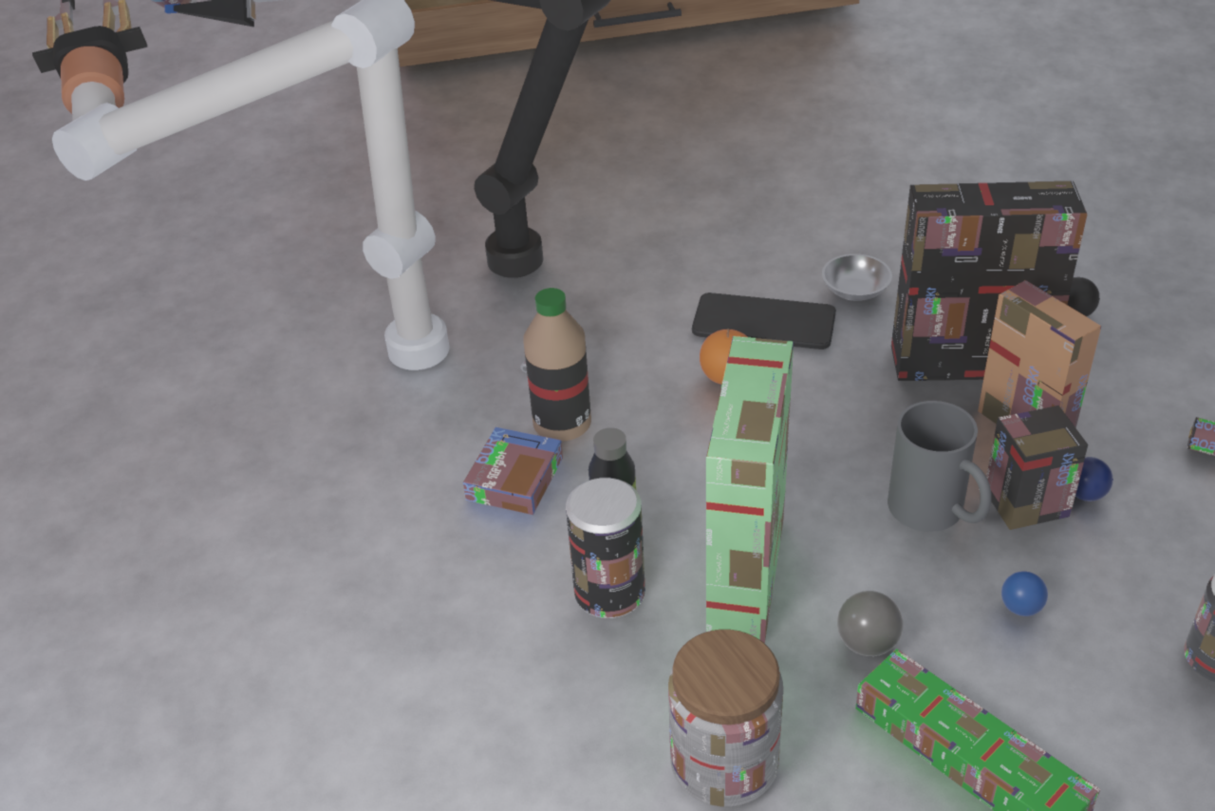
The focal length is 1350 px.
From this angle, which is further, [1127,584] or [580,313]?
[580,313]

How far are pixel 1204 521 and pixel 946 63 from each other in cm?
92.3

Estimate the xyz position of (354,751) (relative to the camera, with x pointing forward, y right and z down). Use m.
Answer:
(1.135, -0.213, 0.292)

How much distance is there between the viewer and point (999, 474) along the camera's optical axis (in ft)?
4.209

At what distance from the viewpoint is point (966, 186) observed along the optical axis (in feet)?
4.420

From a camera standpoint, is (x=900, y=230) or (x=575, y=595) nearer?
(x=575, y=595)

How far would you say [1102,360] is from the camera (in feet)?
4.795

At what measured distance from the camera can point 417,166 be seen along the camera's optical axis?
5.993 feet

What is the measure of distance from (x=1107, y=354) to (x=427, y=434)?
74.2 cm

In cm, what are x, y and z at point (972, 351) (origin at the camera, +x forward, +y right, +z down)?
(142.1, 38.5, -5.7)

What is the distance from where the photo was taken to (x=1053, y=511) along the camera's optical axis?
1.281 meters

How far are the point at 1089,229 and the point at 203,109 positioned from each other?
1041 millimetres

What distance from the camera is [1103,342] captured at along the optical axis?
4.868 ft

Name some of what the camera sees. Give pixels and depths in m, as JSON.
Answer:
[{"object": "ball", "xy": [1094, 480], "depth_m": 1.279}]

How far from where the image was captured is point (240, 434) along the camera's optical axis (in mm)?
1440

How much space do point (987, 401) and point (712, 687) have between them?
0.534 m

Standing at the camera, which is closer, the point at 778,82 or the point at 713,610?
the point at 713,610

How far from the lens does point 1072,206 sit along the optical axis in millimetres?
1312
